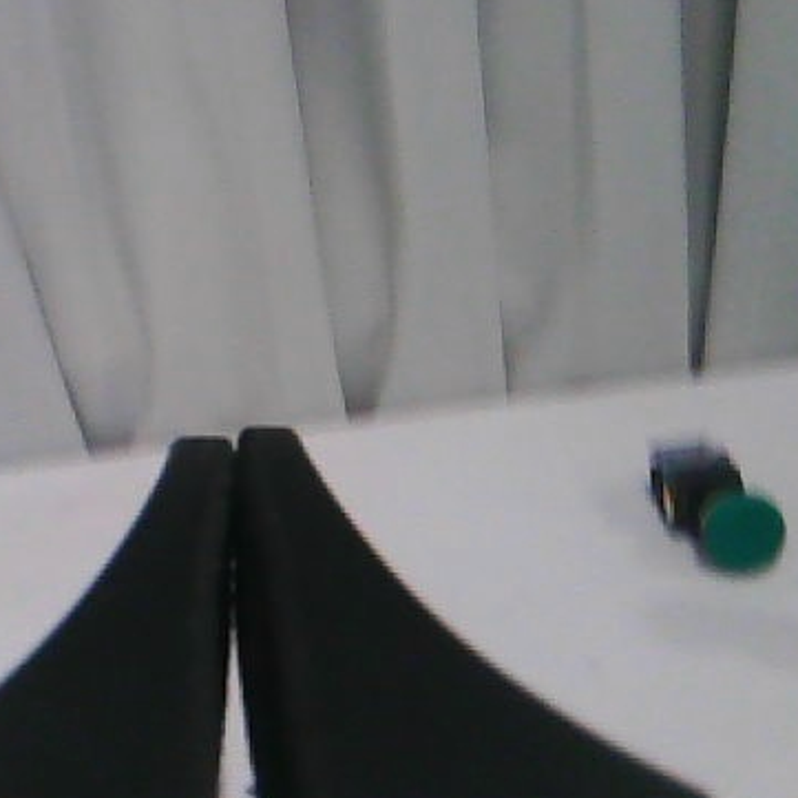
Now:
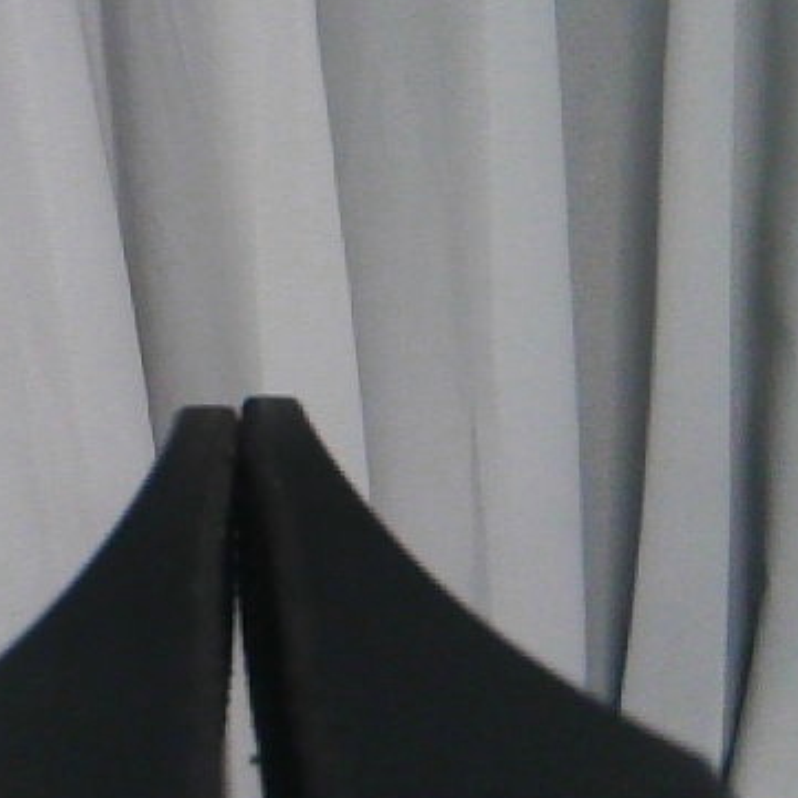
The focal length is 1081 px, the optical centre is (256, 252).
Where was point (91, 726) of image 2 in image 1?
on the gripper
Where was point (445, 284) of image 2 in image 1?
out of view
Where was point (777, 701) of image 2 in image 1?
out of view
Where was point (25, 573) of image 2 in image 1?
[169, 12]
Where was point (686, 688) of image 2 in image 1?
[777, 134]
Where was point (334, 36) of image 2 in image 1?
out of view
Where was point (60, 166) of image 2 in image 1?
out of view
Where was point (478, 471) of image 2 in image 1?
out of view
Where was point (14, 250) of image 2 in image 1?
out of view
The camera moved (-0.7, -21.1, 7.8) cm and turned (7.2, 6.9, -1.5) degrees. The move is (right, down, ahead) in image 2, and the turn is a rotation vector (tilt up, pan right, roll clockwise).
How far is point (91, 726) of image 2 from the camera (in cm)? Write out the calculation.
Match in image 1: it moves with the camera, so can't triangulate
Estimated depth ≈ 6.5 cm
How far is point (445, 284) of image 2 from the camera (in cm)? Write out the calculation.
Match in image 1: out of view, so can't triangulate
Estimated depth ≈ 52.0 cm
